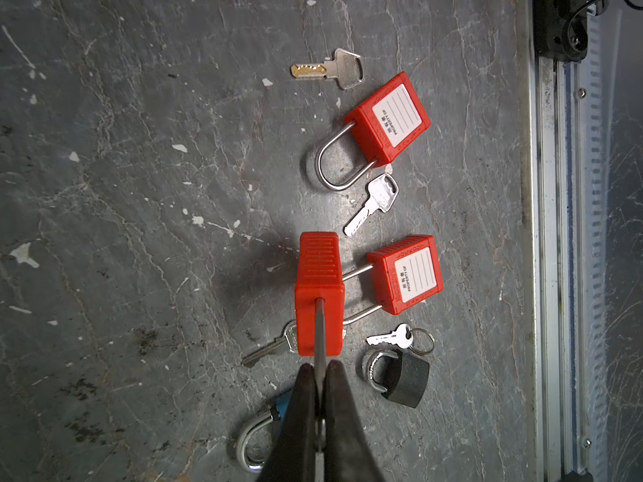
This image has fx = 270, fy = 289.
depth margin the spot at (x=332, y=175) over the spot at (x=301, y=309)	0.064 m.
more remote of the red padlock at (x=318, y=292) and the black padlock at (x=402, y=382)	The black padlock.
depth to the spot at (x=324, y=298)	0.109 m.
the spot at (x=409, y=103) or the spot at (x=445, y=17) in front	The spot at (x=409, y=103).
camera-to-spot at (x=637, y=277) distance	0.342 m.
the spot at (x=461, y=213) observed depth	0.223 m.
